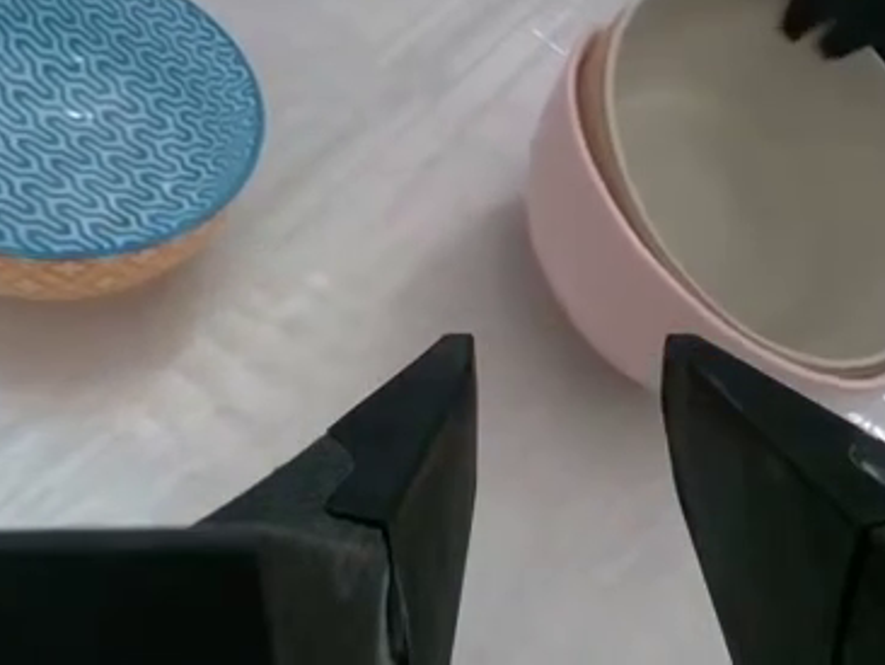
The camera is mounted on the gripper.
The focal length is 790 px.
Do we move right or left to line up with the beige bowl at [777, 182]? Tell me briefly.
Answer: Right, no doubt.
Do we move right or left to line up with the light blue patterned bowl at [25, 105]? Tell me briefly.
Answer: Left, no doubt.
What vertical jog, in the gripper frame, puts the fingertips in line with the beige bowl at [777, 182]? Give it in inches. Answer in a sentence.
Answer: The TCP, moving up or down in gripper coordinates to center on the beige bowl at [777, 182], needs to go 1.8 inches down.
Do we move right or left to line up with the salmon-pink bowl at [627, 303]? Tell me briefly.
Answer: Right, no doubt.
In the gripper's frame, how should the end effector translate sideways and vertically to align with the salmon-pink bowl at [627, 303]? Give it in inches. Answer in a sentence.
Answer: You'd move 1.4 inches to the right and 2.3 inches down.
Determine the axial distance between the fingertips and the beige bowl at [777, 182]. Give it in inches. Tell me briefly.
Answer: 10.4 inches along the approach axis.
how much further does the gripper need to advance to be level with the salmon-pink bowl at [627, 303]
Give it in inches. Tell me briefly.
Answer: 6.0 inches.
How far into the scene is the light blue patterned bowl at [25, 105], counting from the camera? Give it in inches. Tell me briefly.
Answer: 10.5 inches from the camera.
